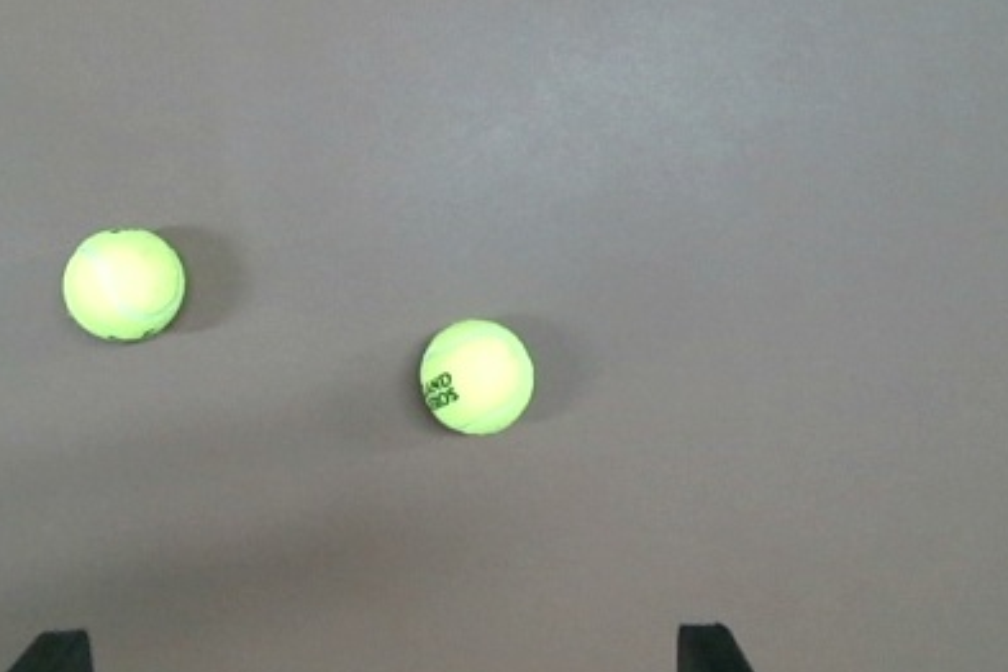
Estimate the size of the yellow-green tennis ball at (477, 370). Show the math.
Real size ~ 6.5 cm
Endpoints: (477, 321), (477, 434)
Size in pixels = 434 - 321 = 113 px
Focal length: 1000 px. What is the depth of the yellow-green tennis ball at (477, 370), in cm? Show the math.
Distance = focal length * real size / size in pixels = 1000 * 6.5 / 113 = 57.5 cm
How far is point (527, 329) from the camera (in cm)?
62.4
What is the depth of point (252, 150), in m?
0.62
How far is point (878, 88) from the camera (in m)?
0.61
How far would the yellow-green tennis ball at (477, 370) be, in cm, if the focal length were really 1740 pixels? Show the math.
Distance = focal length * real size / size in pixels = 1740 * 6.5 / 113 = 100.1 cm
